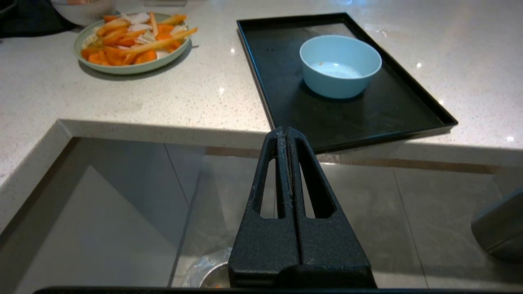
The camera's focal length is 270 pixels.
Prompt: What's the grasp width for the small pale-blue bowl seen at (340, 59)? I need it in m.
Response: Around 0.116 meters across.

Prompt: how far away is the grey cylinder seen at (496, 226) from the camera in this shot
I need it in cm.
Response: It's 103.8 centimeters away.

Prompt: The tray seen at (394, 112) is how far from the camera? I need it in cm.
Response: Roughly 38.7 centimeters from the viewpoint.

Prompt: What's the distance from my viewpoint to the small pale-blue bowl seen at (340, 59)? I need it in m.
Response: About 0.444 meters.

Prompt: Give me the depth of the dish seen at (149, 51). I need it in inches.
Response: That's 17.1 inches.

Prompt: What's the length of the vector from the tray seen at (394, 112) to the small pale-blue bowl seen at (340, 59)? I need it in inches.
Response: Around 5.1 inches, point to point.

